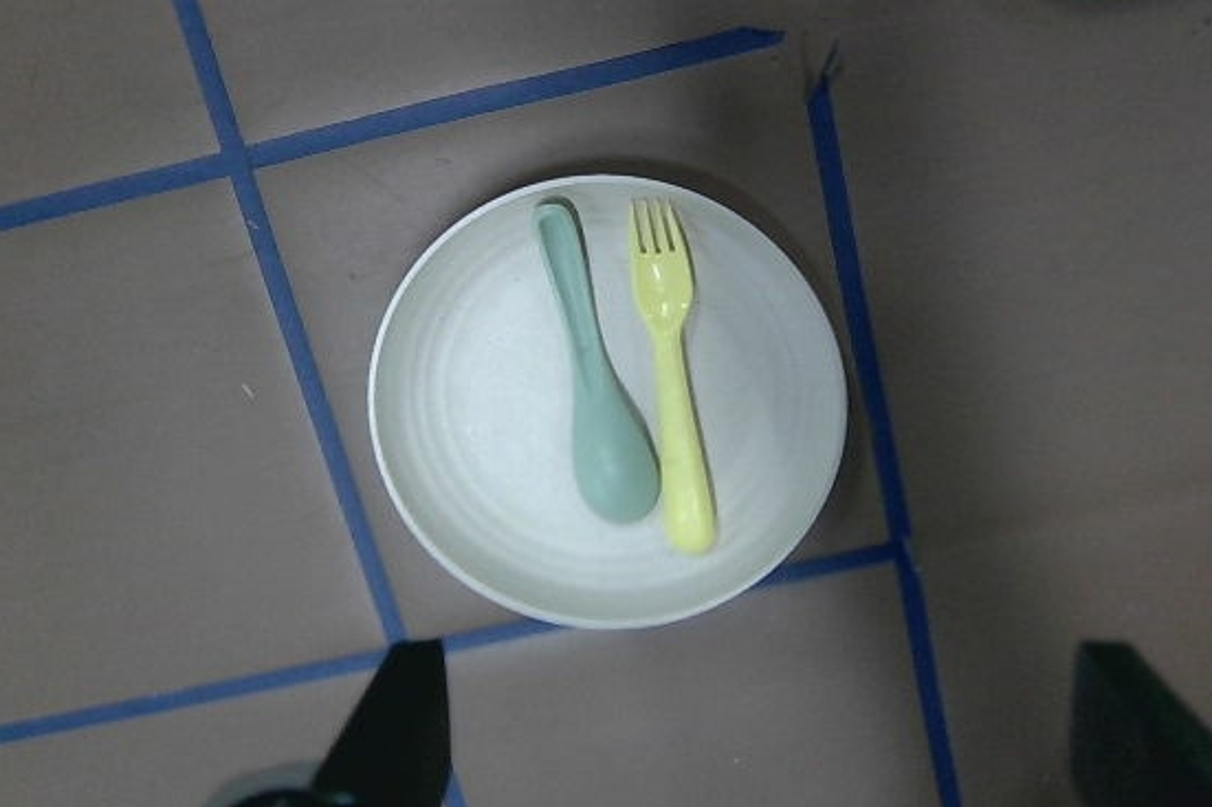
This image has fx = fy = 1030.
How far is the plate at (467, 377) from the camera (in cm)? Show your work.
Actual span ≈ 20.7 cm
Edge pixels: (368, 401), (845, 401)
Span in the image = 845 − 368 = 477 px
Distance from the camera = focal length × actual span / span in the image = 1030 × 20.7 / 477 = 44.7 cm
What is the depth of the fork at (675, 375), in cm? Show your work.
Actual span ≈ 16.0 cm
Edge pixels: (651, 198), (699, 551)
Span in the image = √((699 − 651)² + (551 − 198)²) = 356 px
Distance from the camera = focal length × actual span / span in the image = 1030 × 16.0 / 356 = 46.3 cm
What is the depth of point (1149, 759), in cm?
11.3
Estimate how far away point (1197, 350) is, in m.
0.459
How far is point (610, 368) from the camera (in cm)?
45.8
